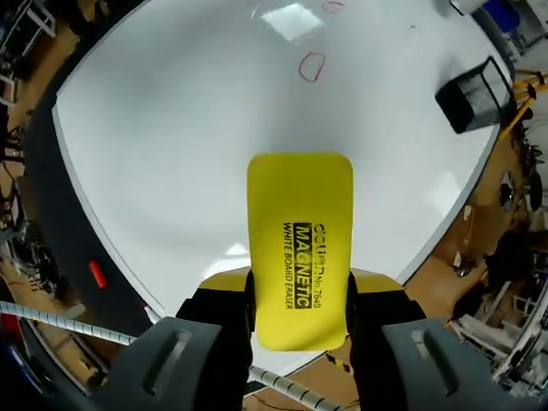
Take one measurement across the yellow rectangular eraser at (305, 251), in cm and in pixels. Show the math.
True size ≈ 4.3 cm
Opposite edges: (250, 251), (350, 251)
Size in pixels = 350 - 250 = 100 px
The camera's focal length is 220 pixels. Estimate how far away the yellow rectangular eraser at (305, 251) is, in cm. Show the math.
Depth = focal length * true size / size in pixels = 220 * 4.3 / 100 = 9.5 cm
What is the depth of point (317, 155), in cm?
9.2
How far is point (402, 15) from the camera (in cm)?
26.3
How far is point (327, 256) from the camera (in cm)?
8.7
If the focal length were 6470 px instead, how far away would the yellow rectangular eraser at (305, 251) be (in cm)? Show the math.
Depth = focal length * true size / size in pixels = 6470 * 4.3 / 100 = 278.2 cm
